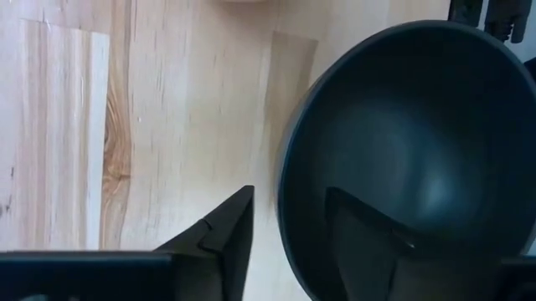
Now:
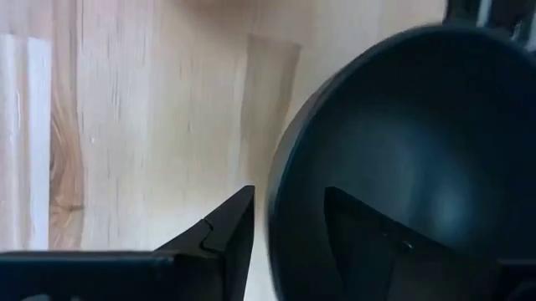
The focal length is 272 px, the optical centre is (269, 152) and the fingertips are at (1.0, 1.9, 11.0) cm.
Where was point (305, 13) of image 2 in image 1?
[322, 12]
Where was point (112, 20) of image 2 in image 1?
[159, 17]
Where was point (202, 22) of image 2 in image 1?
[234, 20]
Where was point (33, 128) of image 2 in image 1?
[93, 107]
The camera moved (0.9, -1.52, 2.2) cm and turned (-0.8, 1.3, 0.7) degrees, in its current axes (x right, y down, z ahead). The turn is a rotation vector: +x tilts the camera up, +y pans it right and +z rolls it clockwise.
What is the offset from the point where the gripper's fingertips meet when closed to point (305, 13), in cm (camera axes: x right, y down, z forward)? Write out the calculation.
Match in image 1: (322, 12)
Lens distortion: small
With the camera's turn undone = (322, 12) rotated by (0.8, -1.3, -0.7) degrees = (314, 7)
Parallax in x = 314 - 305 = 9 px, too small to triangulate
Depth ≈ 15.9 cm
Right of the camera = (x - centre x) · depth / focal length = (305 - 269) · 15.9 / 272 = 2.1 cm
Down from the camera = (y - centre y) · depth / focal length = (13 - 152) · 15.9 / 272 = -8.1 cm
Offset = (right, down, depth) - fingertips = (2.1, -8.1, 15.9) - (1.0, 1.9, 11.0) = (1.1, -10.0, 4.9) cm
Between the fingers? no
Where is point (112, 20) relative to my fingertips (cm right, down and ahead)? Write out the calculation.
Match in image 1: (159, 17)
Lens distortion: small
With the camera's turn undone = (159, 17) rotated by (0.8, -1.3, -0.7) degrees = (149, 12)
Parallax in x = 149 - 112 = 37 px
Pixels from centre = 149 - 269 = -120 px
Depth = (focal length · move right - pixels from centre · move ahead) / parallax = (272 · 0.9 - (-120) · 2.2) / 37 = (244.8 - (-264)) / 37 = 508.8 / 37 = 13.8 cm
Right of the camera ≈ -8.1 cm
Down from the camera ≈ -6.8 cm
Offset = (right, down, depth) - fingertips = (-8.1, -6.8, 13.8) - (1.0, 1.9, 11.0) = (-9.1, -8.7, 2.8) cm
Between the fingers? no
